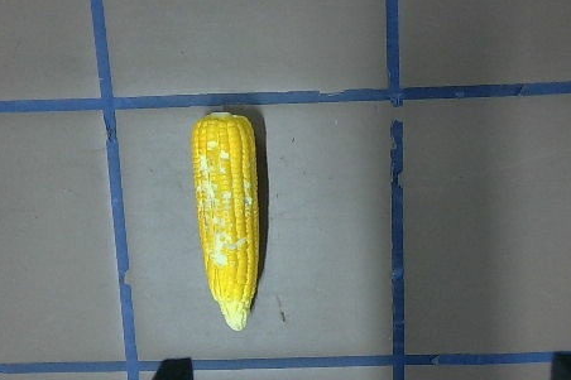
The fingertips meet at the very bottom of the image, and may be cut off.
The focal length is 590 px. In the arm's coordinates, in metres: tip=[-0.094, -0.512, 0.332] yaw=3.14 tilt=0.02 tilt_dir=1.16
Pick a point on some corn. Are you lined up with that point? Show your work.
Corn: at (224, 152)
Spot straight below the gripper: (342, 177)
Offset right in the image ≈ -0.089 m
Offset up in the image ≈ 0.030 m
Image right, in the arm's axes = (cos(yaw), sin(yaw)) = (cos(3.14), sin(3.14)) = (-1.000, 0.002)
Image up, in the arm's axes = (-sin(yaw), cos(yaw)) = (-0.002, -1.000)
Move = offset right × image right + offset up × image up = -0.089 × (-1.000, 0.002) + 0.030 × (-0.002, -1.000) = (0.089, -0.030) m
Goal = tip + move = (-0.094, -0.512) + (0.089, -0.030) = (-0.005, -0.542) m
Distance to move = √(0.089² + (-0.030)²) = 0.094 m
Lined up (within 0.02 m)? 0.094 ≥ 0.02, so no
